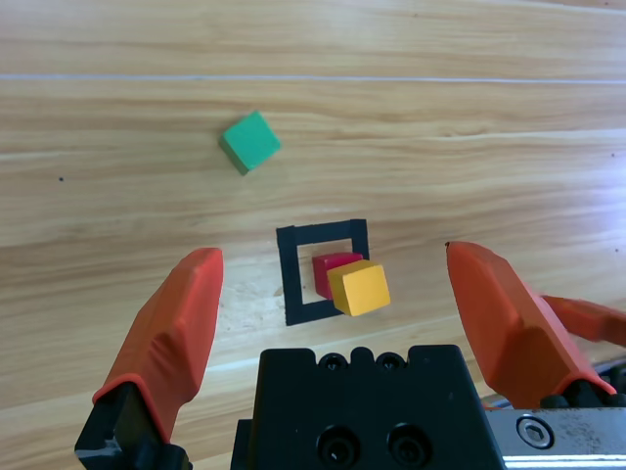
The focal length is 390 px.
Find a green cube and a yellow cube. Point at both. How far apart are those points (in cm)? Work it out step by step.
Green cube: pixel (248, 142), depth: about 34.7 cm
Yellow cube: pixel (359, 288), depth: about 34.1 cm
Offset in the image plane: about 16.4 cm
Depth offset = 34.7 - 34.1 = 0.6 cm
Straight-line distance = sqrt(offset in the image plane^2 + depth offset^2) = sqrt(16.4^2 + 0.6^2) = 16.4 cm
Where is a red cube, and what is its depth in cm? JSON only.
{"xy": [325, 263], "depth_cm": 37.8}
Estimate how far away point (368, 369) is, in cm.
7.6
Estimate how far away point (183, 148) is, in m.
0.37
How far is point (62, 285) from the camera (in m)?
0.34
